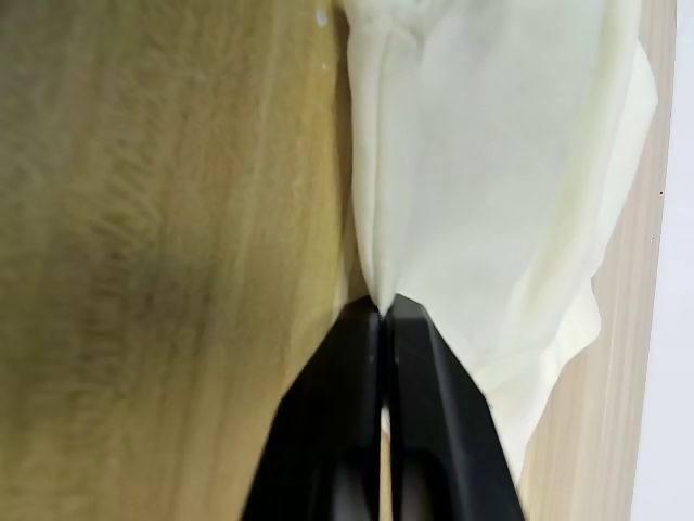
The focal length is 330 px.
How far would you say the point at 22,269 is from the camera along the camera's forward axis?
6.1 centimetres

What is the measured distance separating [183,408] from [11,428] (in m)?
0.030

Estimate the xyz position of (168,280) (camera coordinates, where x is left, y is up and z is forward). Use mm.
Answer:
(40, -1, 72)

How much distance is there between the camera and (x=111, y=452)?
72mm

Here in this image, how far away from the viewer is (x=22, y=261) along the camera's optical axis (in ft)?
0.201

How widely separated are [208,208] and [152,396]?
4.4cm

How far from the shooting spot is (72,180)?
0.208ft

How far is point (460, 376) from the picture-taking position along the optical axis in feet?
0.212

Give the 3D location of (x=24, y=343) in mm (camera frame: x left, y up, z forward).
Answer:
(62, -13, 62)

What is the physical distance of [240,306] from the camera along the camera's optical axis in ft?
0.259

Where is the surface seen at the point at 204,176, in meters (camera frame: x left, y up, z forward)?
(0.033, 0.022, 0.073)

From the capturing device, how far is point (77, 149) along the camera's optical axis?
64 millimetres

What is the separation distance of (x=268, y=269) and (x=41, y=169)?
46 mm

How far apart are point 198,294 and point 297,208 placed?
31mm

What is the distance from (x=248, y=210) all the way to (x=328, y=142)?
1.03 inches

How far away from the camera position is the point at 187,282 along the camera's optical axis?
7.3 cm

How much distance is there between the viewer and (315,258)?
0.284ft

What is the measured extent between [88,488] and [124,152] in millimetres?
71
